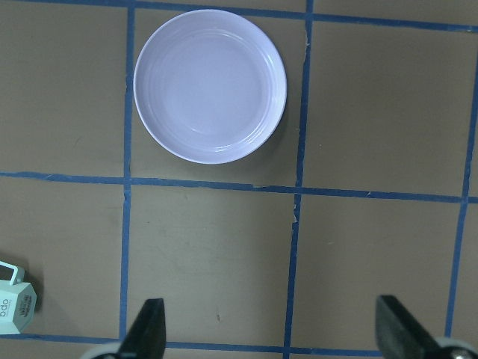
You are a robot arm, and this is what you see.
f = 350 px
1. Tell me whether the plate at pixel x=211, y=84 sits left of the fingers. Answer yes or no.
yes
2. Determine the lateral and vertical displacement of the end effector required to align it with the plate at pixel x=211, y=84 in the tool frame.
Left by 56 millimeters and up by 154 millimeters.
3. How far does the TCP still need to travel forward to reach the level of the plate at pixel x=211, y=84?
About 339 millimeters.
